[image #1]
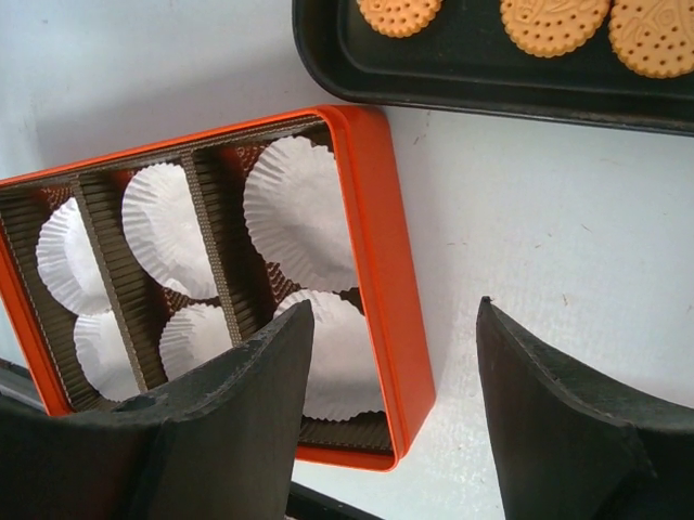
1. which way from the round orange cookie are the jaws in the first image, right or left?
Left.
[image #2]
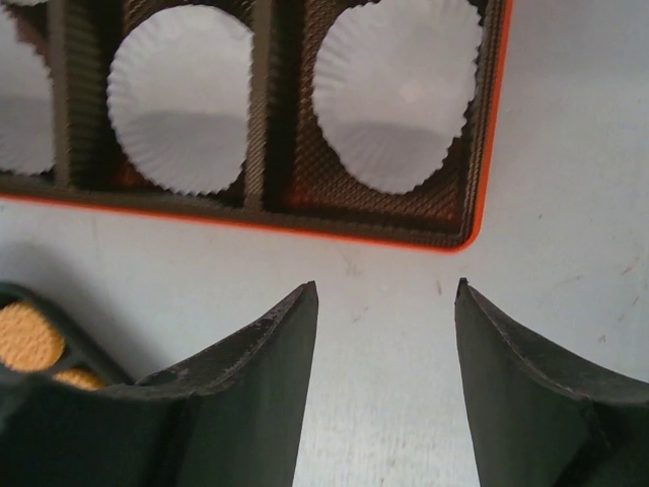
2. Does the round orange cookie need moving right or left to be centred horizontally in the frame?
Right.
